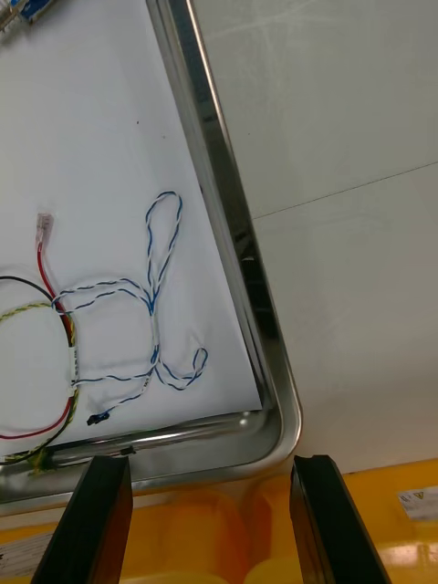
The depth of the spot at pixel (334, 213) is 200 millimeters.
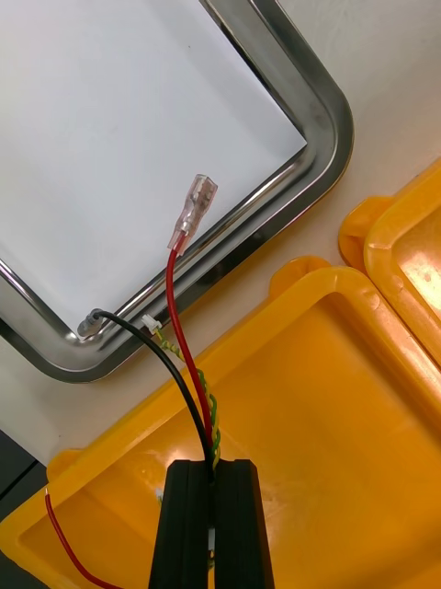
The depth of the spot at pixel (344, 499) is 314 millimeters.
